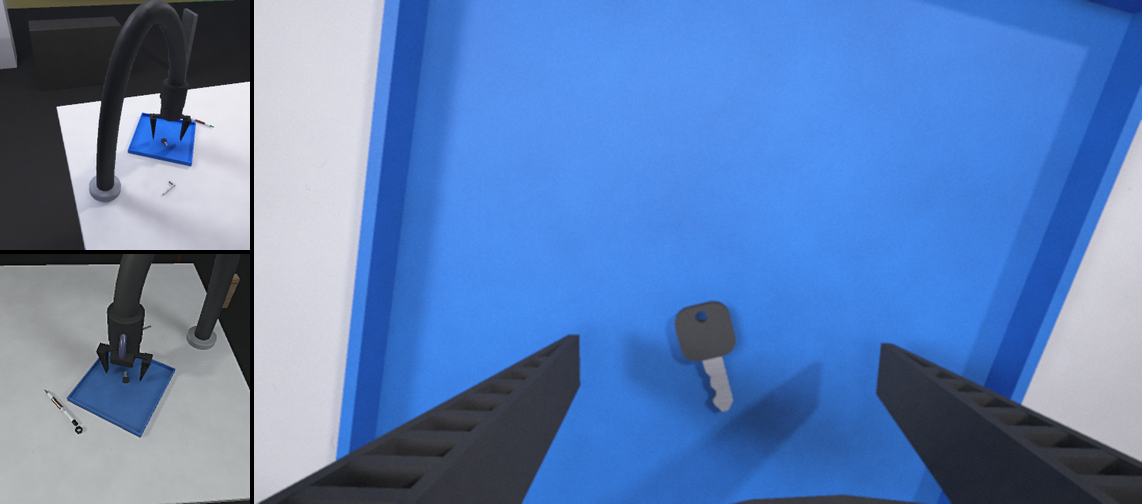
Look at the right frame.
Depth to the key at (709, 344), please. I need it in mm. Use a full sentence.

The depth at the key at (709, 344) is 142 millimetres.

Estimate the distance between the camera and the tray at (736, 200). I need it in mm. Use a full sentence.

The tray at (736, 200) has a depth from the camera of 136 millimetres.

Report the depth value at the point at (756, 159). I need it in mm. Use a full sentence.

From the look of it, the point at (756, 159) is 134 millimetres from the camera.

the depth at the point at (646, 454) in mm? Use a full sentence.

Along the camera's viewing axis, the point at (646, 454) is 153 millimetres out.

Can you measure the tray at (736, 200) to the point at (831, 191) in mm? Use a full sentence.

The distance separating the tray at (736, 200) and the point at (831, 191) is roughly 30 millimetres.

What distance is the point at (439, 342) from the camera at in mm? Use a full sentence.

The camera is separated from the point at (439, 342) by 146 millimetres.

From the camera, how far is the point at (318, 246) in mm? Use a full sentence.

The z-distance from the camera to the point at (318, 246) is 143 millimetres.

